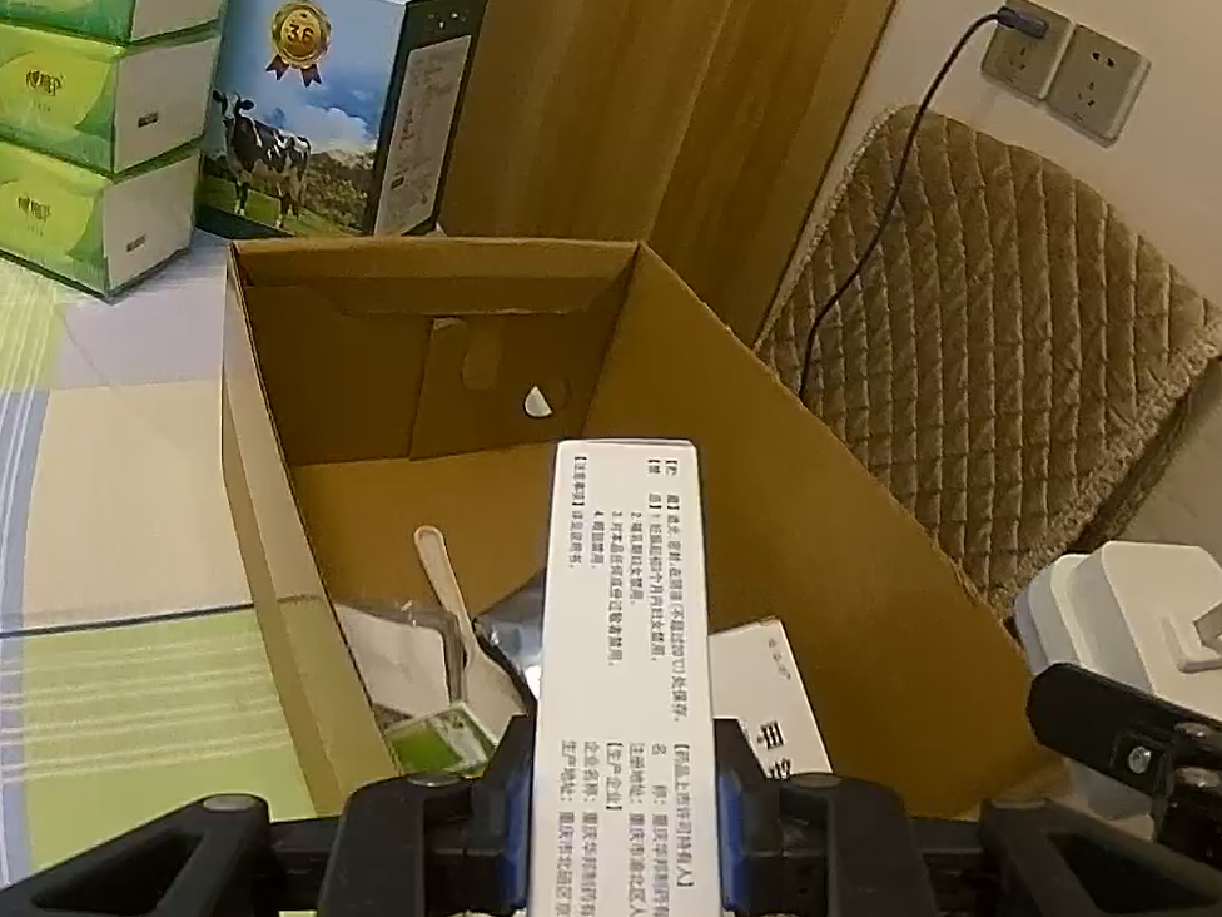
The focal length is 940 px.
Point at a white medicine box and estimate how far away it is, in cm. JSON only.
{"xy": [626, 703], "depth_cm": 13.5}
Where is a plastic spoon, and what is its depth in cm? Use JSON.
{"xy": [447, 591], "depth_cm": 42.3}
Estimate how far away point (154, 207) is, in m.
0.526
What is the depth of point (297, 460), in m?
0.459
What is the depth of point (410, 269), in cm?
41.3
